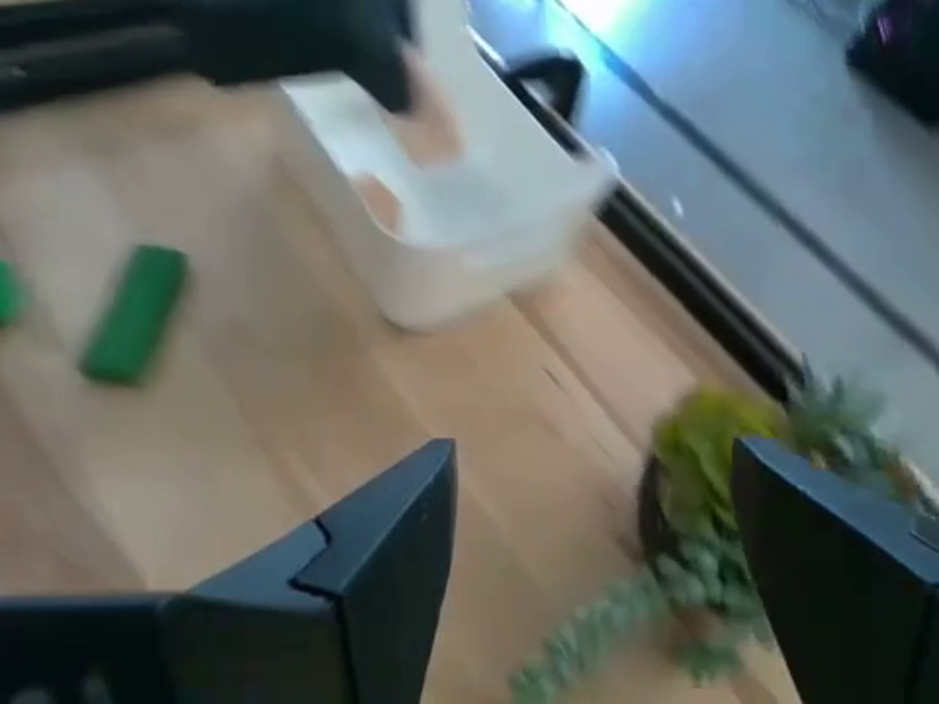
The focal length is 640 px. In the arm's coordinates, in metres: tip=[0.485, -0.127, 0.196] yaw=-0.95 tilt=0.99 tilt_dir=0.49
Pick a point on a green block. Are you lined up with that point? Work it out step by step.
Green block: pixel (126, 341)
Spot straight below the gripper: (475, 662)
Offset right in the image ≈ -0.178 m
Offset up in the image ≈ 0.129 m
Image right, in the arm's axes = (cos(yaw), sin(yaw)) = (cos(-0.95), sin(-0.95)) = (0.582, -0.813)
Image up, in the arm's axes = (-sin(yaw), cos(yaw)) = (0.813, 0.582)
Move = offset right · image right + offset up · image up = -0.178 · (0.582, -0.813) + 0.129 · (0.813, 0.582) = (0.001, 0.220) m
Target = tip + move = (0.485, -0.127) + (0.001, 0.220) = (0.486, 0.093) m
Length of the move = √(0.001² + 0.220²) = 0.220 m
Lined up (within 0.02 m)? 0.220 ≥ 0.02, so no
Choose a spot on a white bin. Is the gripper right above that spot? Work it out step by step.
White bin: pixel (495, 206)
Spot straight below the gripper: (475, 662)
Offset right in the image ≈ -0.005 m (measured in the arm's xy plane; from this camera angle, the point appears right of the landing spot)
Offset up in the image ≈ 0.274 m
Image right, in the arm's axes = (cos(yaw), sin(yaw)) = (cos(-0.95), sin(-0.95)) = (0.582, -0.813)
Image up, in the arm's axes = (-sin(yaw), cos(yaw)) = (0.813, 0.582)
Move = offset right · image right + offset up · image up = -0.005 · (0.582, -0.813) + 0.274 · (0.813, 0.582) = (0.220, 0.164) m
Target = tip + move = (0.485, -0.127) + (0.220, 0.164) = (0.705, 0.037) m
Length of the move = √(0.220² + 0.164²) = 0.274 m
Lined up (within 0.02 m)? 0.274 ≥ 0.02, so no
